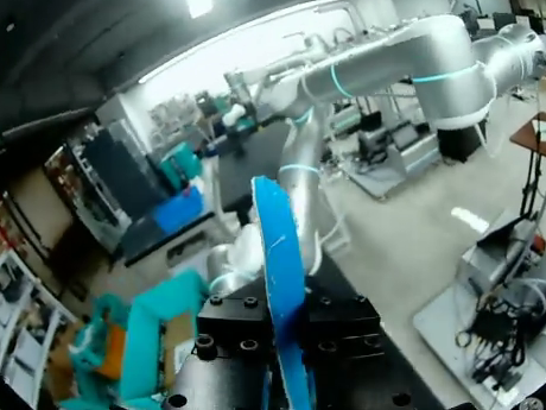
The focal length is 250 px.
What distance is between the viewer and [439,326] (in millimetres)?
883

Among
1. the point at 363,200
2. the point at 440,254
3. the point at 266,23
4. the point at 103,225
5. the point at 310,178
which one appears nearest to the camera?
the point at 310,178

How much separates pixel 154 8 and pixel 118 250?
409.2 centimetres

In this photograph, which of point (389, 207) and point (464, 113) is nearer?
point (464, 113)

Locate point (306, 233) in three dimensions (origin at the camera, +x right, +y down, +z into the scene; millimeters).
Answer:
(69, 59, 508)

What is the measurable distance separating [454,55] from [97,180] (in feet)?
13.746

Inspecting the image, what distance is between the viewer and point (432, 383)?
73.5 centimetres

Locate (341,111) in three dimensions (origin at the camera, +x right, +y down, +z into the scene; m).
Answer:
(0.900, -1.245, 3.083)

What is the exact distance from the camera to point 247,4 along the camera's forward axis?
4328mm

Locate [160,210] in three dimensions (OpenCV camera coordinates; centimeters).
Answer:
(-71.0, 4.5, 147.7)

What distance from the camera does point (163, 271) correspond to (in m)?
2.253

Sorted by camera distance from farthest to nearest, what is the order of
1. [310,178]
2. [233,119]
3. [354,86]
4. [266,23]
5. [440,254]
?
[266,23], [233,119], [440,254], [310,178], [354,86]

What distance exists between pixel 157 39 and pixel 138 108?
1760 millimetres

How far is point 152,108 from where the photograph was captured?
5.315 metres

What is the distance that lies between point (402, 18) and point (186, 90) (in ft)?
19.928

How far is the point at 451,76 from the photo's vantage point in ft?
0.812

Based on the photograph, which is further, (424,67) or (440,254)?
(440,254)

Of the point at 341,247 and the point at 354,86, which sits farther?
the point at 341,247

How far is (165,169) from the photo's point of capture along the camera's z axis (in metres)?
1.850

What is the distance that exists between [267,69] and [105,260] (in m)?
3.766

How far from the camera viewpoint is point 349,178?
2322mm

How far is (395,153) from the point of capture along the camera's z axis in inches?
71.83

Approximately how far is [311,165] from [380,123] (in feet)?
6.743
